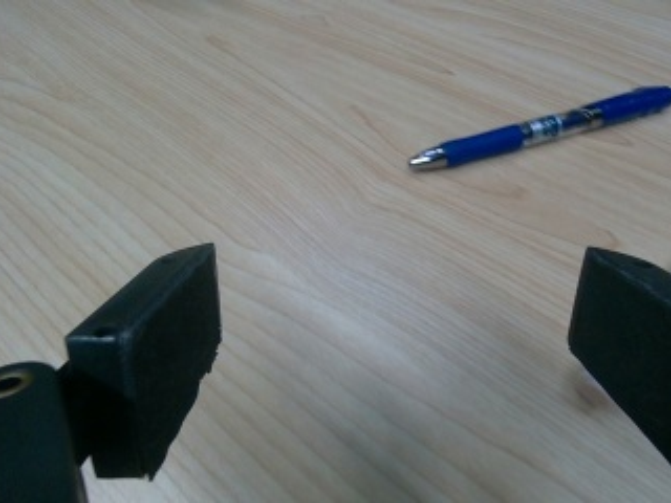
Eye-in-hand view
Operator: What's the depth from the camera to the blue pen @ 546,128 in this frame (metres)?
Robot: About 0.207 m from the camera.
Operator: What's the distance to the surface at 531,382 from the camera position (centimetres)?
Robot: The depth is 14.7 cm.
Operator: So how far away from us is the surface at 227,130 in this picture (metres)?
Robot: 0.231 m from the camera.
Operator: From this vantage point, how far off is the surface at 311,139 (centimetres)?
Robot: Depth: 22.4 cm.
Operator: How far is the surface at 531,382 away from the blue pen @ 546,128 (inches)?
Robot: I get 4.8 in.
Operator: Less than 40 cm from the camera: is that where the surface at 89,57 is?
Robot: Yes.
